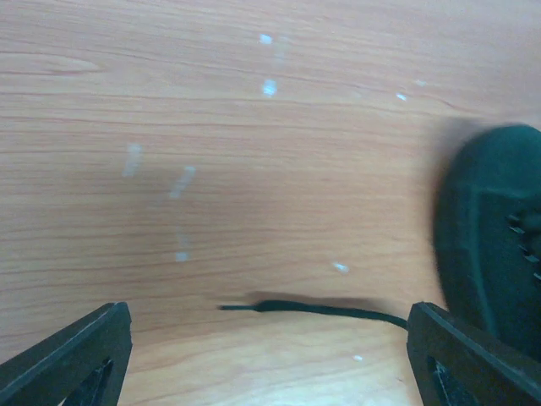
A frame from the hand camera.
sideways move needed to align with the shoe near [487, 215]? Write numbers in words. Right by five inches
What's the forward offset of the shoe near [487, 215] from the fingertips along the tool axis? Write numbers in words. Four inches
